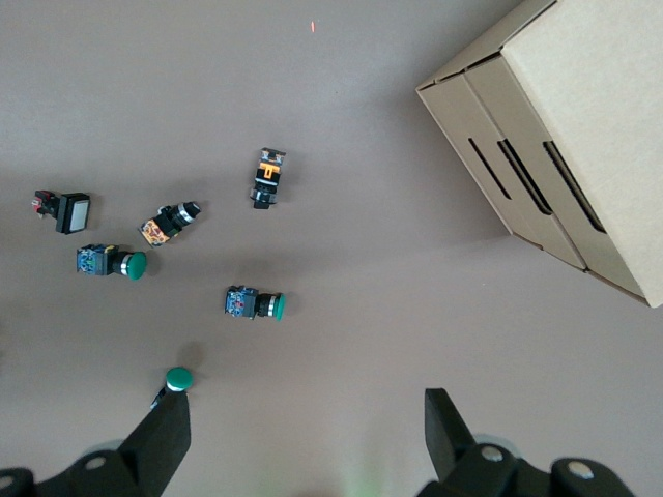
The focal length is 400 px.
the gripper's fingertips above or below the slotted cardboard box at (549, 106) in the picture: Below.
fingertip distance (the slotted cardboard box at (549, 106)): 251 mm.
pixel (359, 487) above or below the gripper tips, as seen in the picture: Below.
